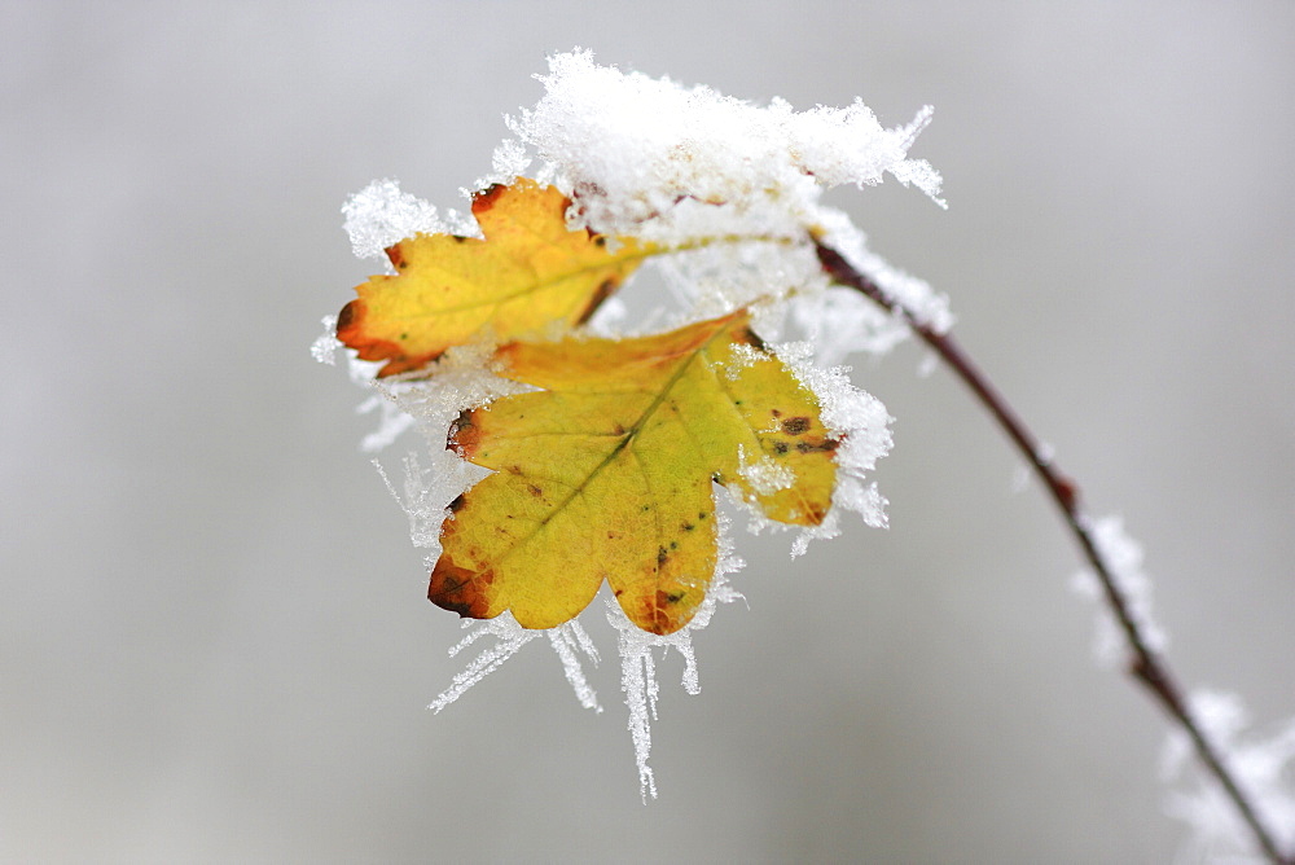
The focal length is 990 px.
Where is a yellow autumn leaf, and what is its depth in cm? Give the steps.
Location: (627, 474)
Opposite edges: (433, 571), (806, 389)
Span in pixels = sqrt((806 - 433)**2 + (571 - 389)**2) = 415 px
Real span ~ 3.6 cm
Depth = focal length * real span / span in pixels = 990 * 3.6 / 415 = 8.6 cm
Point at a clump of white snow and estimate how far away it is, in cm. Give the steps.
Location: (703, 152)
Opposite edges: (517, 136), (936, 175)
Span in pixels = sqrt((936 - 517)**2 + (175 - 136)**2) = 421 px
Real span ~ 3.5 cm
Depth = focal length * real span / span in pixels = 990 * 3.5 / 421 = 8.2 cm
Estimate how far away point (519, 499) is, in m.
0.087
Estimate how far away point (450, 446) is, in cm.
8.7
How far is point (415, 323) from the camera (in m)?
0.080
